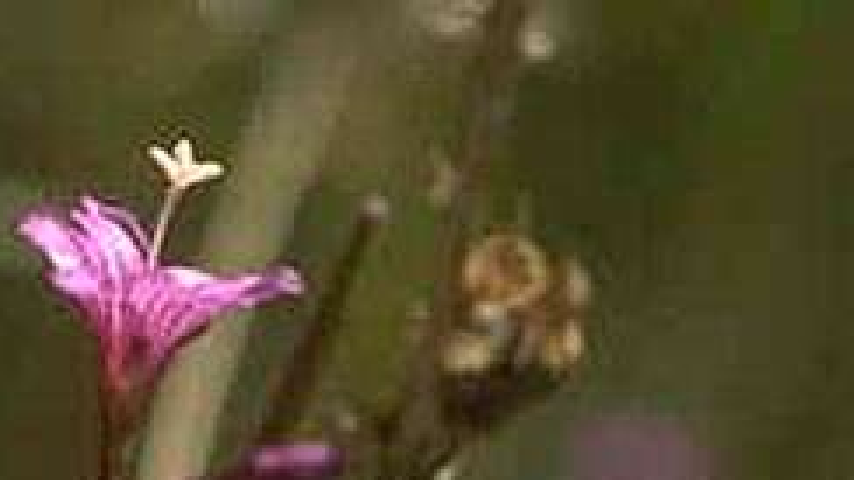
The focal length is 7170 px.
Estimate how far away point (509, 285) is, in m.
0.366
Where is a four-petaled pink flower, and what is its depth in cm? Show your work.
Location: (138, 292)
Edges: (19, 232), (295, 296)
Span in the image = √((295 - 19)² + (296 - 232)²) = 283 px
Physical span ≈ 1.6 cm
Distance from the camera = focal length × physical span / span in the image = 7170 × 1.6 / 283 = 40.5 cm
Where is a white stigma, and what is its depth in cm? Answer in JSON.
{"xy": [176, 180], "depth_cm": 40.9}
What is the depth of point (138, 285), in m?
0.399
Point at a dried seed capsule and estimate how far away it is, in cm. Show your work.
Location: (509, 331)
Edges: (463, 439), (544, 250)
Span in the image = √((544 - 463)² + (439 - 250)²) = 206 px
Physical span ≈ 1.0 cm
Distance from the camera = focal length × physical span / span in the image = 7170 × 1.0 / 206 = 34.8 cm
